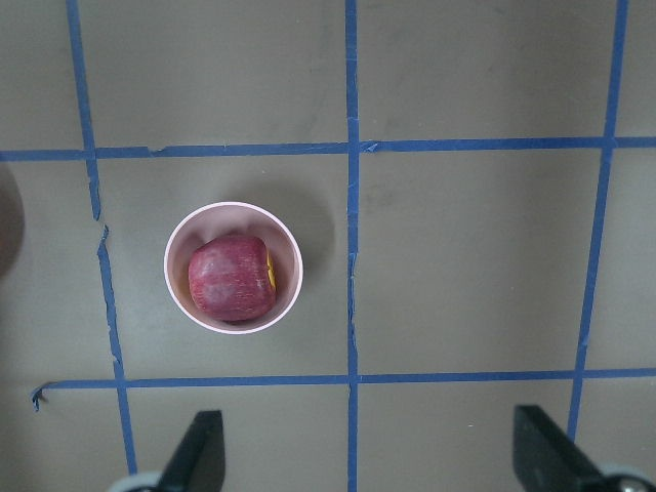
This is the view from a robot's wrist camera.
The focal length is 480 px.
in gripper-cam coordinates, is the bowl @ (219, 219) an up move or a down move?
up
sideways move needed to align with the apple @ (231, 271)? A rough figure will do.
left 0.10 m
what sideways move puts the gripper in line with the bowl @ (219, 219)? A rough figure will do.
left 0.12 m
